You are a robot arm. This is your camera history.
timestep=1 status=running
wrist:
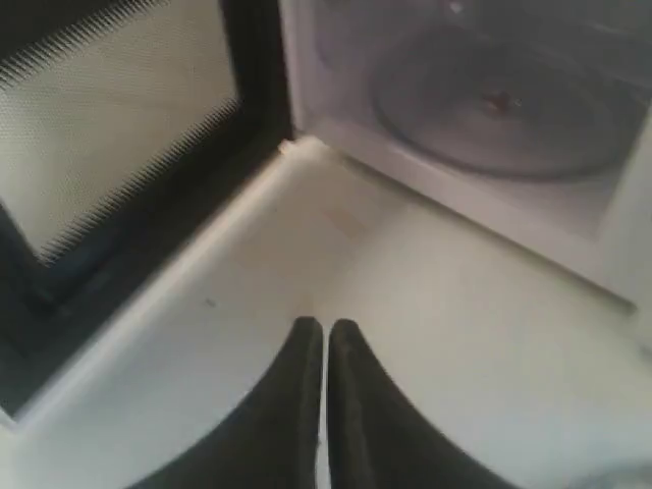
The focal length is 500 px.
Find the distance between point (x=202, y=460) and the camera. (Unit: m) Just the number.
0.063
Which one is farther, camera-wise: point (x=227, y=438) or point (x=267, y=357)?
point (x=267, y=357)
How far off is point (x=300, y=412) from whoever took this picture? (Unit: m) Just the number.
0.077
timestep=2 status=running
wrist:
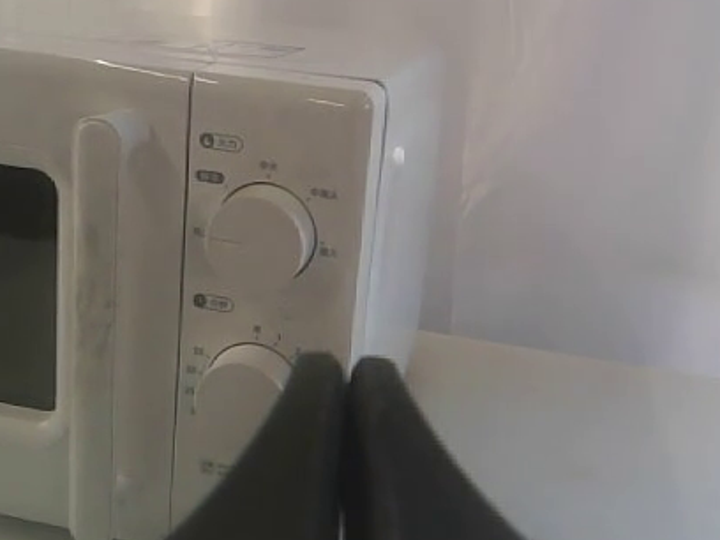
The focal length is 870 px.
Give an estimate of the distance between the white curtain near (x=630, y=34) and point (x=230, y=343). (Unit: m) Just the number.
0.486
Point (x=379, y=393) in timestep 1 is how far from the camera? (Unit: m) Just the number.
0.084
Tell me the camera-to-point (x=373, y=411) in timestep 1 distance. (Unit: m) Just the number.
0.078
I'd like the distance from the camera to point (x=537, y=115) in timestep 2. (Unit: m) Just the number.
0.748
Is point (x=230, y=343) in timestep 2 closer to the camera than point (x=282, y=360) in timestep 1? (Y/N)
N
